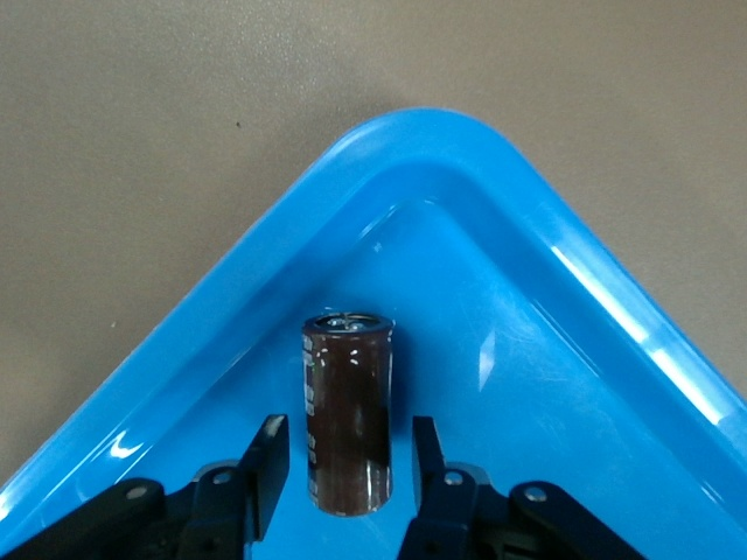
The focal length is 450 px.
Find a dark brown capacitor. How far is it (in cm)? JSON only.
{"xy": [347, 408], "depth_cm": 13.9}
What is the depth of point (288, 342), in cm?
16.6
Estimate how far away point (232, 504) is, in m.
0.102
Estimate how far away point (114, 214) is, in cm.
16.5
